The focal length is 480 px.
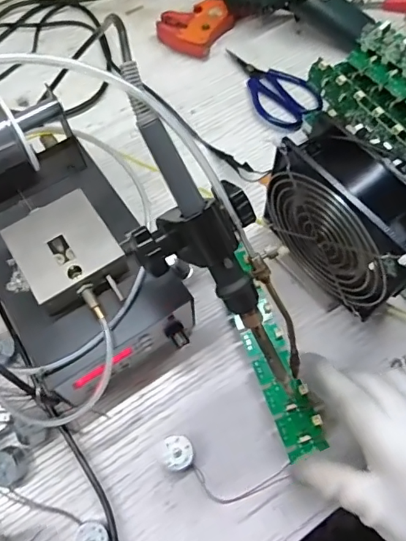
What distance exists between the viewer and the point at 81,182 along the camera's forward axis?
0.381 m

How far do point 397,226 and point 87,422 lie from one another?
0.867 ft

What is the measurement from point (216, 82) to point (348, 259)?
273 millimetres

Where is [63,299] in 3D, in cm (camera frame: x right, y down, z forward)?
(-9.3, 1.8, 31.7)

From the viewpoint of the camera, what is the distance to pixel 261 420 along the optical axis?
37.2 cm

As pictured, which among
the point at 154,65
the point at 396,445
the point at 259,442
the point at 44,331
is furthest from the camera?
the point at 154,65

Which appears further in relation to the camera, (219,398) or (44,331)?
(219,398)

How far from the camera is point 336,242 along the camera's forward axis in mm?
335

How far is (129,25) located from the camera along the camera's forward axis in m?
0.539

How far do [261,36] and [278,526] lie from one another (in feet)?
1.575

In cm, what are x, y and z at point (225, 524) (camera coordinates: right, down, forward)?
(1.4, 17.3, 34.4)

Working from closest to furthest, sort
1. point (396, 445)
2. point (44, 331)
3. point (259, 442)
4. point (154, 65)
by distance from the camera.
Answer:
point (396, 445), point (44, 331), point (259, 442), point (154, 65)

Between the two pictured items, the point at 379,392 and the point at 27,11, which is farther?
the point at 27,11

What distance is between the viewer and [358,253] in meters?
0.319

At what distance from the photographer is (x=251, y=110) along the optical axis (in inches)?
19.08

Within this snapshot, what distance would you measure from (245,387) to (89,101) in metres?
0.333

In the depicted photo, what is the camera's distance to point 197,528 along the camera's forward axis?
34.2cm

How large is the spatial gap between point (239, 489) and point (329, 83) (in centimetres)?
34.3

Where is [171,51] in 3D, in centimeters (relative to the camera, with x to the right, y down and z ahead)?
(-3.6, -24.8, 52.0)

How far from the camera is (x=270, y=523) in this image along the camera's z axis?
13.56 inches

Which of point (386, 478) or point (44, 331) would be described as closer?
point (386, 478)

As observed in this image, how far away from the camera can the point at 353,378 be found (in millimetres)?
334

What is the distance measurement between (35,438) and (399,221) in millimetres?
297
